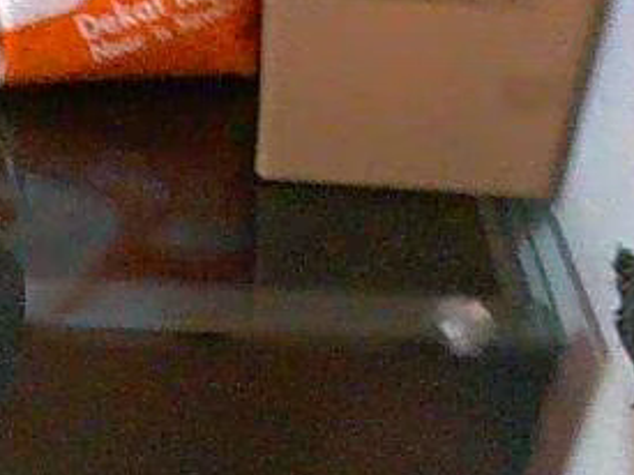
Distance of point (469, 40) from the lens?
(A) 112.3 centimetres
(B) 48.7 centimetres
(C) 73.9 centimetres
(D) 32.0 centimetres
(B)
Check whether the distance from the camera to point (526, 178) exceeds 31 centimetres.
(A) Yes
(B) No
(A)
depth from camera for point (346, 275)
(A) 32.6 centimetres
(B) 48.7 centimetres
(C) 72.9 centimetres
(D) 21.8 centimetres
(B)
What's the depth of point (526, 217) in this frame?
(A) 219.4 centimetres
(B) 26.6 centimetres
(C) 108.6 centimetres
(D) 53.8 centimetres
(D)
